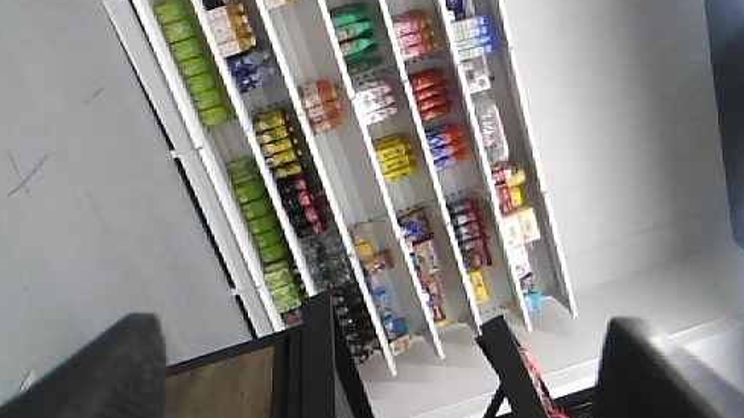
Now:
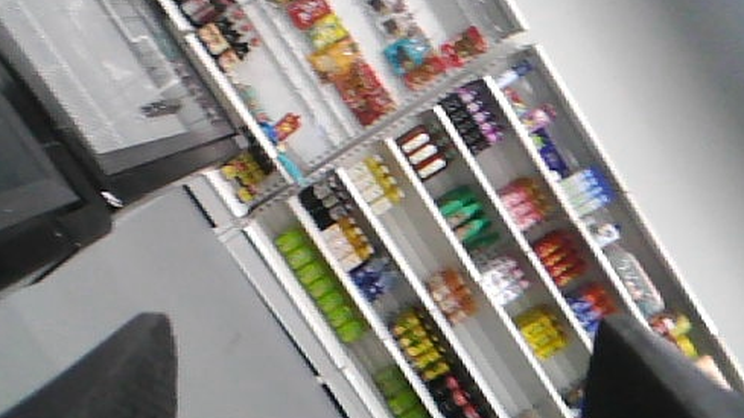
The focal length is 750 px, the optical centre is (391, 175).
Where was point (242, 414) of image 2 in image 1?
[94, 162]
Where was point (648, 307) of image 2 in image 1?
[495, 156]
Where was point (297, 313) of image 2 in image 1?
[165, 84]
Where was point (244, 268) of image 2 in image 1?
[117, 24]
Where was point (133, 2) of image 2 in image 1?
out of view
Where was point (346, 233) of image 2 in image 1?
[232, 18]
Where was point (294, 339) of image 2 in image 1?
[157, 109]
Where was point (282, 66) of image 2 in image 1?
out of view
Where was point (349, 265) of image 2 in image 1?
[228, 51]
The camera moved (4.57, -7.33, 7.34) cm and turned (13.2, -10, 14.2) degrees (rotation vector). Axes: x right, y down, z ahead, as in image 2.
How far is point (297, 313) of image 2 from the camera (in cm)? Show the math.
Same point in image 1: (165, 84)
Lens distortion: small
With the camera's turn undone = (165, 84) rotated by (-13.2, 10, -14.2) degrees = (307, 297)
Disparity in y = 297 - 313 = -16 px
Pixels from centre = 297 - 175 = 122 px
Depth = (focal length * move down - pixels from centre * move ahead) / disparity = (750 * (-7.33) - 122 * 7.34) / (-16) = (-5497.5 - 895.48) / (-16) = -6392.98 / (-16) = 399.6 cm
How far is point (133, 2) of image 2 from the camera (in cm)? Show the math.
Same point in image 1: out of view, so can't triangulate
Depth ~ 153.8 cm
